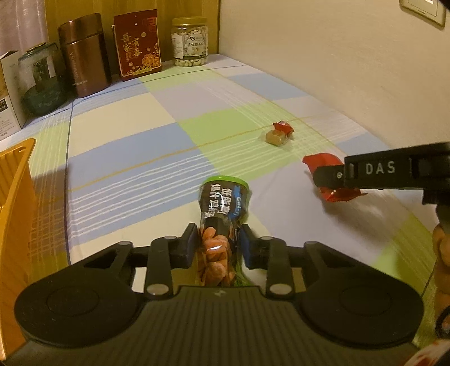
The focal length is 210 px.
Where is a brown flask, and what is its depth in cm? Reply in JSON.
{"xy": [81, 38], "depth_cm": 30.4}
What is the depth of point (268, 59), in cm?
45.7
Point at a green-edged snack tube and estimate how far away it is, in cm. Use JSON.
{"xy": [224, 196], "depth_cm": 16.9}
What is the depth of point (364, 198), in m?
0.198
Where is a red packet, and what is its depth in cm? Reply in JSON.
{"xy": [322, 159], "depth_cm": 18.2}
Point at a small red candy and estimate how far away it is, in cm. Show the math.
Position in the image: (283, 126)
Edge pixels: (274, 122), (292, 132)
Size in pixels = √((292 − 274)² + (132 − 122)²) = 21 px
Actual size ≈ 2.7 cm
Depth = focal length × actual size ÷ size in pixels = 210 × 2.7 ÷ 21 = 27.0 cm
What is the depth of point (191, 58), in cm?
47.9
